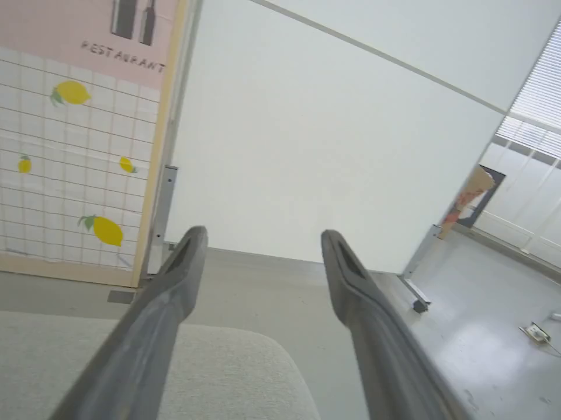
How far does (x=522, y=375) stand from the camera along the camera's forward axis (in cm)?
116.8

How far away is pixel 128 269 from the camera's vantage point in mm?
827

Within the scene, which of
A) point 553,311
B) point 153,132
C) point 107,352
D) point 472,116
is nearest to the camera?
point 107,352

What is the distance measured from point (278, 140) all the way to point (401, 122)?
433mm

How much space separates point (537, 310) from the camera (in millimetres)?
1734

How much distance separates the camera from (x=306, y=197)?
1.081m

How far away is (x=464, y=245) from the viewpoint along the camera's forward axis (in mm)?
2345

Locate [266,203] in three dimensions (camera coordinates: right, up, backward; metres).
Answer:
(-0.050, 0.022, -1.052)

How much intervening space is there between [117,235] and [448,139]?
1167mm

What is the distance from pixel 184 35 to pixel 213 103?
239 mm

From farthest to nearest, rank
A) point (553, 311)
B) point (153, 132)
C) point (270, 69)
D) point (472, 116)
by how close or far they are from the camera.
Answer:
1. point (553, 311)
2. point (472, 116)
3. point (270, 69)
4. point (153, 132)

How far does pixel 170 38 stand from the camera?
0.600 metres

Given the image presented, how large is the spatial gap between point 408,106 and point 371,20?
0.994 feet

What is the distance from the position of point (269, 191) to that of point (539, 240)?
8.822 feet

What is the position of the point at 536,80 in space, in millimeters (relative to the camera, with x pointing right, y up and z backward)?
(1959, 992, -2321)

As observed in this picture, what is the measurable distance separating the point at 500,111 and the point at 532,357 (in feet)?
3.428

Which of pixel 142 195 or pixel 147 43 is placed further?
pixel 142 195

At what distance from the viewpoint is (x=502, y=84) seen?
1.062 m

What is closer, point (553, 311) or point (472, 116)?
point (472, 116)

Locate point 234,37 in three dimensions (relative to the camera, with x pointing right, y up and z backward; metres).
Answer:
(-0.128, 0.481, -0.787)

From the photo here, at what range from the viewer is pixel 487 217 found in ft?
9.068

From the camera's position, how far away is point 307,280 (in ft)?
4.120

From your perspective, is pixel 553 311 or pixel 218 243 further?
pixel 553 311
